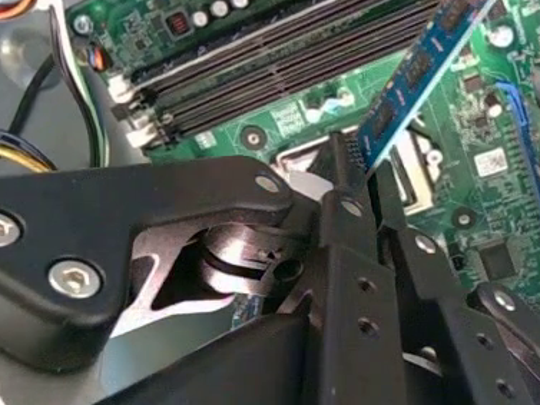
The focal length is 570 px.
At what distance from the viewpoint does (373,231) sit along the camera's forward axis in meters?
0.123

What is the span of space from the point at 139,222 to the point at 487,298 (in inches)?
2.86

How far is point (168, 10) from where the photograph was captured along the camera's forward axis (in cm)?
23.6

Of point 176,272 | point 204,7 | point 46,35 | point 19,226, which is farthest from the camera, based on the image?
point 46,35

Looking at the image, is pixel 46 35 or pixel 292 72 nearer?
pixel 292 72

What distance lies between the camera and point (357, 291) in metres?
0.093

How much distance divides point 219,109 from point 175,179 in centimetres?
14.9

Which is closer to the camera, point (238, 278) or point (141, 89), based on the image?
point (238, 278)

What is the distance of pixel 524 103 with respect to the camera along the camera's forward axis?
8.56 inches

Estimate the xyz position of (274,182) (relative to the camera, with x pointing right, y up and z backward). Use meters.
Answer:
(0.001, 0.004, -0.123)

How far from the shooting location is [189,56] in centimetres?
22.2

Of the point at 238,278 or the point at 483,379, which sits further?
the point at 238,278

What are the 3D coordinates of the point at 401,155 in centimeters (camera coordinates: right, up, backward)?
(5.8, 2.1, -24.8)

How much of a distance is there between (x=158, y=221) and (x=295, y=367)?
0.032 meters

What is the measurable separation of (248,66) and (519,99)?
11.2cm

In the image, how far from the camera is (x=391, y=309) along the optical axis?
0.303 feet

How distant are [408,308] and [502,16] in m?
0.160

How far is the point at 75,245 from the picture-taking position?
80 millimetres

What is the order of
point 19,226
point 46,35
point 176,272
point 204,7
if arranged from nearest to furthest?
point 19,226 → point 176,272 → point 204,7 → point 46,35

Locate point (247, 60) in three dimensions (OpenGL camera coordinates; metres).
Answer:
(-0.009, 0.058, -0.236)

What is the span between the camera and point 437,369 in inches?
3.65

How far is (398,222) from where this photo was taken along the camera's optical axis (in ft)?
0.455

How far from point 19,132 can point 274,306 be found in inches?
8.52
